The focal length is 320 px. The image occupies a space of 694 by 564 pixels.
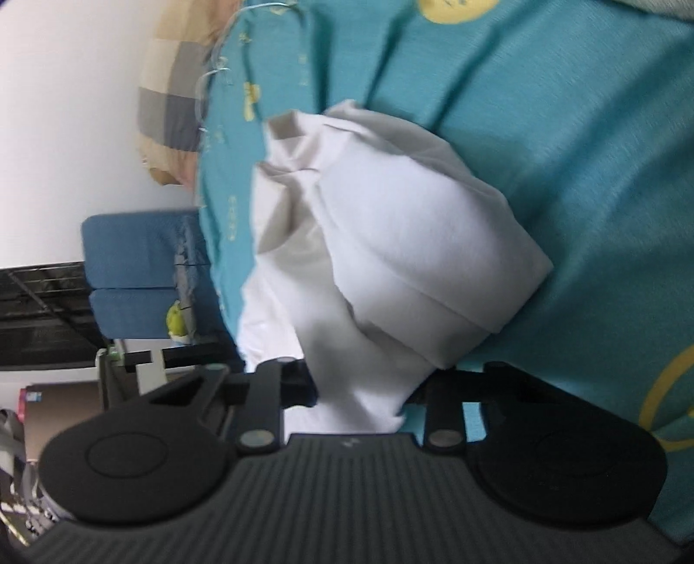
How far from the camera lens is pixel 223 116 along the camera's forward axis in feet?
1.892

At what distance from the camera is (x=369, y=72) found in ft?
0.634

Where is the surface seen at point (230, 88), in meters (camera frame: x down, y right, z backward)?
(-0.362, -0.246, -0.539)

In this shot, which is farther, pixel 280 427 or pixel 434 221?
pixel 434 221

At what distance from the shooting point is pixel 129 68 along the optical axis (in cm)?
77.6

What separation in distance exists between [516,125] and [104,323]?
1816 mm

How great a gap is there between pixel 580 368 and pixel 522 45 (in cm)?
14.1

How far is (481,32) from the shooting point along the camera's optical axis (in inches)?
4.67

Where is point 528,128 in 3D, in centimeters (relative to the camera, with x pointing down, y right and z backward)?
(-5.9, 7.3, -11.1)

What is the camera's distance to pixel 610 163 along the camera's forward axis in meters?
0.083

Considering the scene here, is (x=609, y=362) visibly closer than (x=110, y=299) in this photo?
Yes

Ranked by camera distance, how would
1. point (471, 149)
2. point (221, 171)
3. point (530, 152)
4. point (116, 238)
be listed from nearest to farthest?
1. point (530, 152)
2. point (471, 149)
3. point (221, 171)
4. point (116, 238)

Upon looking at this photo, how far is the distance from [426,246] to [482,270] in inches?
0.73

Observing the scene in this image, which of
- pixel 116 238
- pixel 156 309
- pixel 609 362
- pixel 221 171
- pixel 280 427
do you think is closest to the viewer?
pixel 280 427

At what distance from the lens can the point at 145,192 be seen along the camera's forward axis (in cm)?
114.9

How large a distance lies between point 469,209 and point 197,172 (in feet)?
3.127

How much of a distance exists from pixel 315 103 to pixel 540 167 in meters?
0.208

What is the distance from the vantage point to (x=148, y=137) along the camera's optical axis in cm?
86.2

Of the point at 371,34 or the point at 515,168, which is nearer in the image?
the point at 515,168

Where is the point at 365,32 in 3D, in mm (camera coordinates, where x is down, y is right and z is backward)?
(-190, 10, -207)

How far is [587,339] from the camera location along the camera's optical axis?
0.308 ft

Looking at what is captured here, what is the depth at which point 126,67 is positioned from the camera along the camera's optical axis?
0.769 metres

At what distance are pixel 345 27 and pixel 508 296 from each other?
10.57 inches
